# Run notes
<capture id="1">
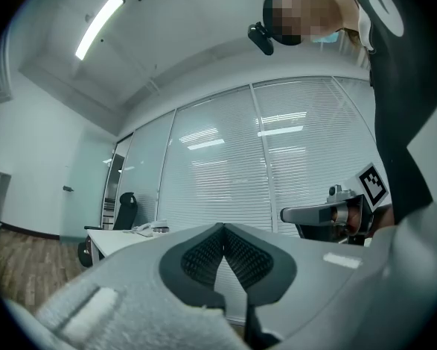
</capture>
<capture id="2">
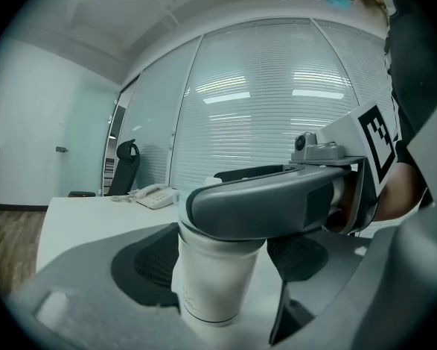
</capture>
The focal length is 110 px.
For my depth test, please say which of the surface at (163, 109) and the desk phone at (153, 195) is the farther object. surface at (163, 109)
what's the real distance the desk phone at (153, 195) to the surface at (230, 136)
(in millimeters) 497
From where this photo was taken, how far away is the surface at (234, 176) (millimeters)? 150
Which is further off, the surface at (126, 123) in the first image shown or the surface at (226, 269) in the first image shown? surface at (126, 123) in the first image shown
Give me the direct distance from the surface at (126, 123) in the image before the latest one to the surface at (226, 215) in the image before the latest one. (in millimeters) 3048
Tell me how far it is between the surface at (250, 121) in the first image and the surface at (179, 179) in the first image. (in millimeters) 890
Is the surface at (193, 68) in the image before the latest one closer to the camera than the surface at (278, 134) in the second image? no
